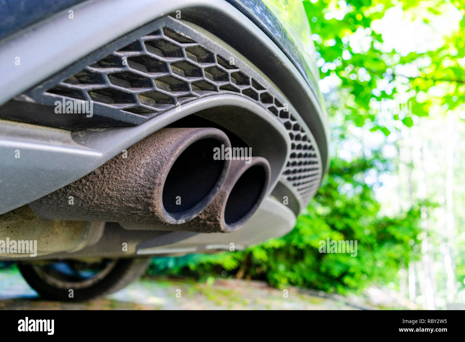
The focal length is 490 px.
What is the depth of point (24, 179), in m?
0.45
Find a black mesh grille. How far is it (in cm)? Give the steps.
Pixel: (179, 82)
Endpoints: (79, 61), (307, 128)
Apparent size = √((307 − 79)² + (128 − 61)²) = 238 px
Actual size ≈ 23.7 cm
Distance = focal length × actual size / apparent size = 490 × 23.7 / 238 = 48.8 cm
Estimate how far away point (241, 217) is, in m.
0.62
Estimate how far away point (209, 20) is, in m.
0.49
